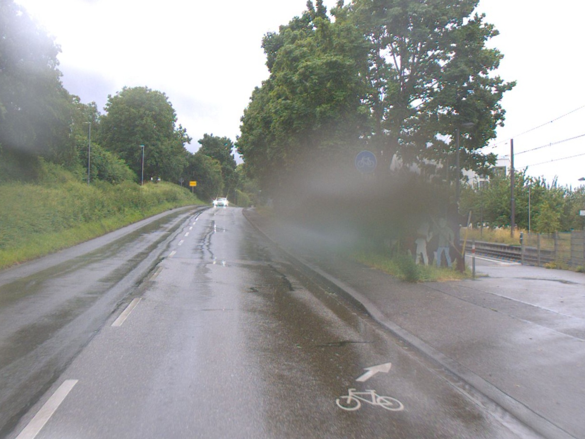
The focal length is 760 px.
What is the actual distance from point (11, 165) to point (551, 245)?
3286cm

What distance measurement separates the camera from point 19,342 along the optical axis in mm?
8373

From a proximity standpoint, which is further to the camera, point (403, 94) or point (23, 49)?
point (23, 49)

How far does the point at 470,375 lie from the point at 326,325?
10.5 feet

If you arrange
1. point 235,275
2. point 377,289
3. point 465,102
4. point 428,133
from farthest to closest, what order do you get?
point 428,133, point 465,102, point 235,275, point 377,289

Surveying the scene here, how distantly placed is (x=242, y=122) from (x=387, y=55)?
3064 cm

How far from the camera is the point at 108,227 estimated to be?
109 feet

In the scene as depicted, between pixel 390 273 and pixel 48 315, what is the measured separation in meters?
8.35

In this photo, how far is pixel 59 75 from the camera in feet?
178

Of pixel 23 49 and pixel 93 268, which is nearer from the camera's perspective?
pixel 93 268

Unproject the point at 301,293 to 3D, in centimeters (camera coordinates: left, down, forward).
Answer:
(-16, 130, 1406)

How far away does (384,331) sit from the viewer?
9908mm

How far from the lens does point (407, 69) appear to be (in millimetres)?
26641

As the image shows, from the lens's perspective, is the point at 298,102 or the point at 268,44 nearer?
the point at 298,102

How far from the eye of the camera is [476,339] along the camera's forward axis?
8.94 m

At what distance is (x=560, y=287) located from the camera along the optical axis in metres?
14.2

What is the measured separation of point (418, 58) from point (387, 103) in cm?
234

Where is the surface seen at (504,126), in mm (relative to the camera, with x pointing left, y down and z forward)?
(-7356, -3088, 27140)

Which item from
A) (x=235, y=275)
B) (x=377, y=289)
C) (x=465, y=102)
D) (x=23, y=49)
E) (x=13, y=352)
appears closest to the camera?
(x=13, y=352)

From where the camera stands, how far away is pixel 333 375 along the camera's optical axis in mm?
7147

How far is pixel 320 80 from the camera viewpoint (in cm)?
2421

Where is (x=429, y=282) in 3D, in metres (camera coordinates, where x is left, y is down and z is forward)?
(-2.63, 1.15, 14.98)

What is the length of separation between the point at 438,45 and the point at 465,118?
2.30 m
